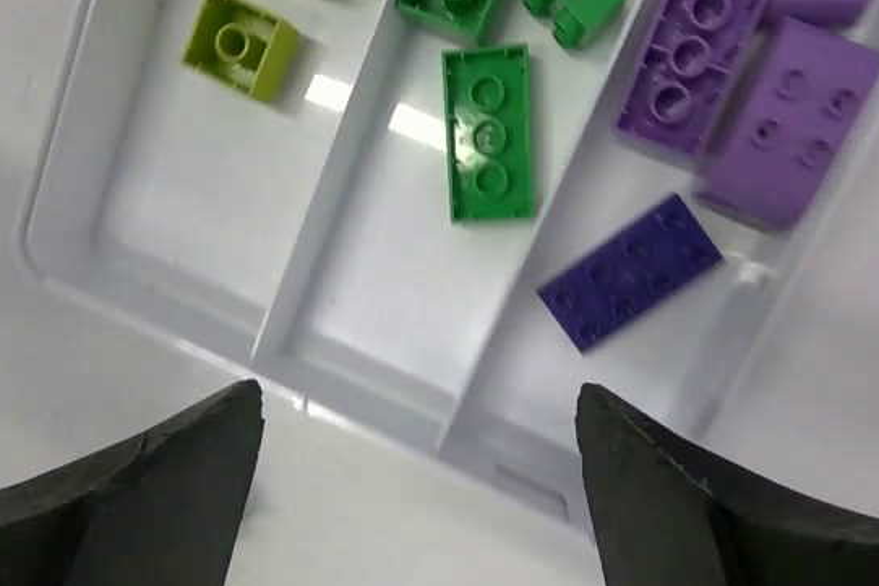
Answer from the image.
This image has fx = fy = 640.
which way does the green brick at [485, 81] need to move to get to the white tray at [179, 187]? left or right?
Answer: left
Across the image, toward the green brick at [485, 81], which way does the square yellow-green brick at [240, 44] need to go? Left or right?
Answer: right
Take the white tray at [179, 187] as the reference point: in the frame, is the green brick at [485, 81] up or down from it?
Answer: up
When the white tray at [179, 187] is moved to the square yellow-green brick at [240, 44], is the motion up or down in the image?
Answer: up
